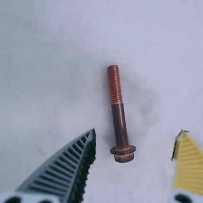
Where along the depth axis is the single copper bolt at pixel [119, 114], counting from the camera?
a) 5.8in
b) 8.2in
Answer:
a
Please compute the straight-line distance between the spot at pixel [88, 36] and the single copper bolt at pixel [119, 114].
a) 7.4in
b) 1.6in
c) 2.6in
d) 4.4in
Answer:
c
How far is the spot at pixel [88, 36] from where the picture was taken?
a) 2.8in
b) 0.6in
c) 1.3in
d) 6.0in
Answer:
d
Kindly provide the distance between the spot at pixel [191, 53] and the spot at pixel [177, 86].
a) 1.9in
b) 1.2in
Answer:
b
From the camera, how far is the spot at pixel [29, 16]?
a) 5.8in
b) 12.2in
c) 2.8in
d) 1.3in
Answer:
a
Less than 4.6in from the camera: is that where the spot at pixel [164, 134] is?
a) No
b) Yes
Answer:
a
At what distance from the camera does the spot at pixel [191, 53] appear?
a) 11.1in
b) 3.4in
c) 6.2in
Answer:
c
